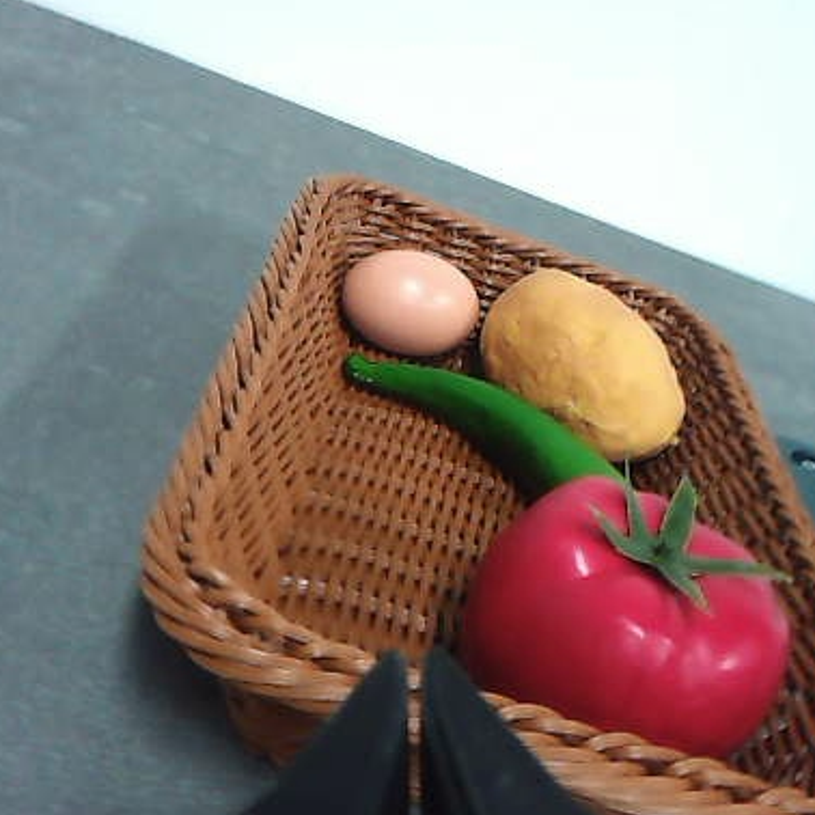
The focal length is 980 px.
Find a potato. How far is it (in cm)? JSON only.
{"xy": [583, 363], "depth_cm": 37.1}
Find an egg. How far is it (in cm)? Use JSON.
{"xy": [410, 302], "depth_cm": 39.4}
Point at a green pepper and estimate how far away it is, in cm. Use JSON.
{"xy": [490, 417], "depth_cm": 36.5}
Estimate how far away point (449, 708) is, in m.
0.10
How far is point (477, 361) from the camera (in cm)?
42.0
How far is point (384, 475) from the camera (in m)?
0.35
